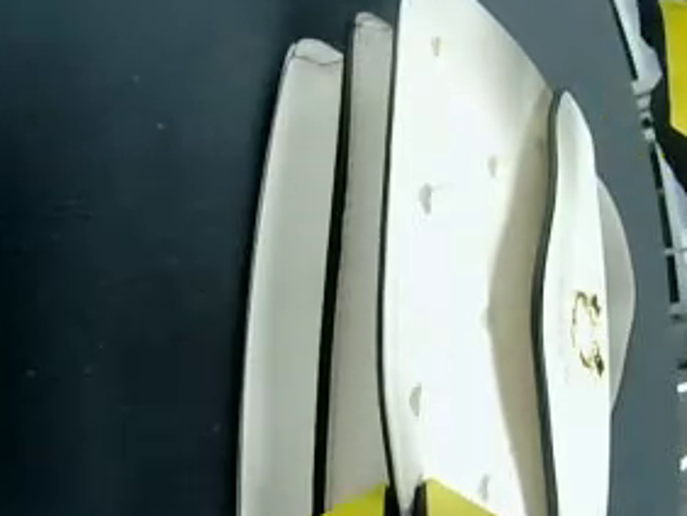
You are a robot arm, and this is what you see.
### Which one's nearer, the spot at 64,288 or the spot at 203,120?
The spot at 64,288.

### Which one's nearer, the spot at 352,283 or the spot at 466,83?
The spot at 352,283.

### Which one's nearer, the bag @ 459,249 or the spot at 654,234?
The bag @ 459,249.

### Which one's nearer, the spot at 400,27 or the spot at 264,290?
The spot at 400,27.

### How far is the spot at 400,27 to the spot at 64,288 in cm? A rough figure will do. Write numbers in words.
Eleven centimetres.

### Say how far the spot at 466,83 is from the bag @ 459,249. In cm, please. A rough figure will do. Write numbers in words.
Five centimetres.

### What's the spatial distance between the spot at 264,290 and the spot at 352,283 in cm? A rough figure will do. Write numbers in words.
Four centimetres.

### How far from the spot at 654,234 is the spot at 203,120 in cm? A rough figure will do. Write numbers in words.
Thirty-nine centimetres.

